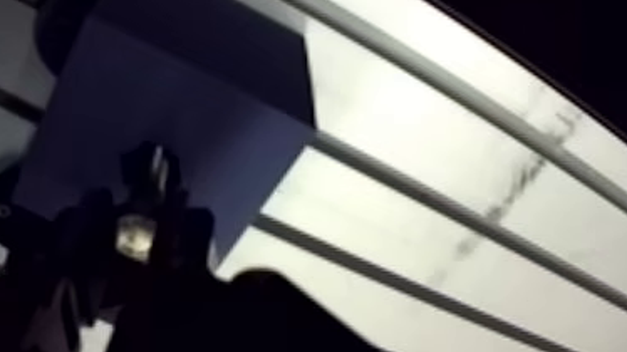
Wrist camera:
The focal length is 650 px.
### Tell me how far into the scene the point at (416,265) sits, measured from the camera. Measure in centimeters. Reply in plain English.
Seen from the camera, the point at (416,265) lies at a depth of 31.6 cm.

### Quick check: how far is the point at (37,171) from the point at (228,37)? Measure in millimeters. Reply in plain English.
In the real scene, the point at (37,171) and the point at (228,37) are separated by 75 mm, point to point.

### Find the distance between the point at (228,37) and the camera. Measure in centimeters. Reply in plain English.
Measured from the camera, the point at (228,37) is 20.3 cm away.

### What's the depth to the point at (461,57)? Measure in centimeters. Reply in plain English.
The point at (461,57) lies at roughly 25.5 cm from the camera.

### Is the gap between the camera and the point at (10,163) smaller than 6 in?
no

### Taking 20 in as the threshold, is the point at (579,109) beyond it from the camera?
no

